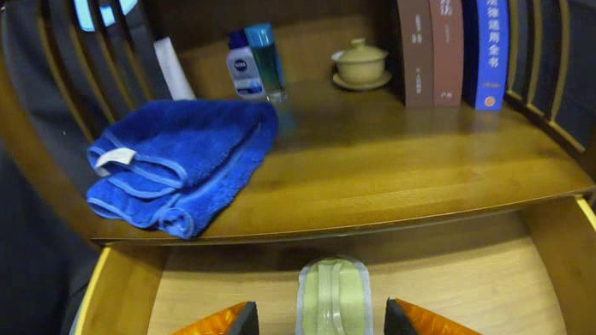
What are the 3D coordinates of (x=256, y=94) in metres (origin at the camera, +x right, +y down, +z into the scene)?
(-0.068, -0.135, 0.437)

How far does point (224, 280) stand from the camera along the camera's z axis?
1.017ft

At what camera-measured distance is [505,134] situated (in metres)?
0.245

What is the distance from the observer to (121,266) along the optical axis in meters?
0.259

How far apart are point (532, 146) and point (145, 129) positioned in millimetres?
423

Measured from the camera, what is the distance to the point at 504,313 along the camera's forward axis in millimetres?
191

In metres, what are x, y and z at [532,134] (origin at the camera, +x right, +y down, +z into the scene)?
(0.263, -0.054, 0.235)

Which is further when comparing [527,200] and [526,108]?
[526,108]

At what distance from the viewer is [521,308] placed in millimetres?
187

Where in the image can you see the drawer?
(587, 278)

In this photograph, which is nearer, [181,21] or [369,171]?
[369,171]

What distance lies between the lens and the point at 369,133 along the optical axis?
29.5 cm

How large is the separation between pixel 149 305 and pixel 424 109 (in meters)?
0.453

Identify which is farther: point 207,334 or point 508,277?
point 508,277

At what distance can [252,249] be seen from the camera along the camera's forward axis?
341 millimetres

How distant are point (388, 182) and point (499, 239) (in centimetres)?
19.1

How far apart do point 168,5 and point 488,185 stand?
0.562 meters

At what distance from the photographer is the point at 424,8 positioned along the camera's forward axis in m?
0.239

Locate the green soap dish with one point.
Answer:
[333, 306]
